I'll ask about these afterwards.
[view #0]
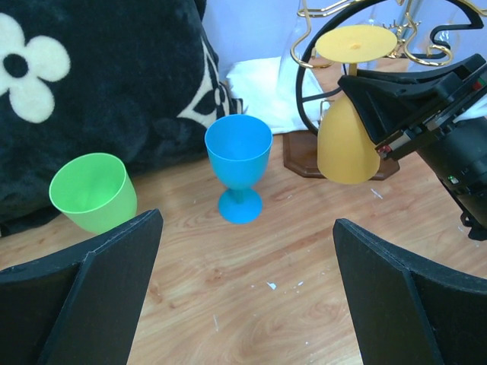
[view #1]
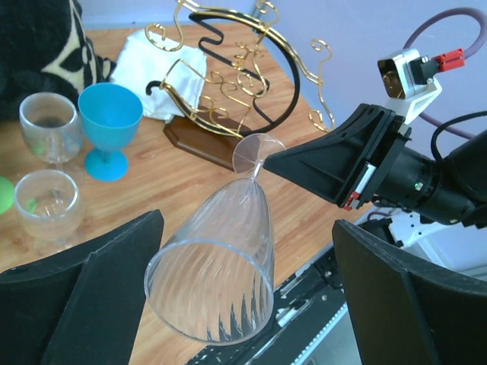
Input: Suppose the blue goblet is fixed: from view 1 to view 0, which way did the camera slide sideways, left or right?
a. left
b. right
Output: a
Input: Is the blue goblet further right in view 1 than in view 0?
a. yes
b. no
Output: b
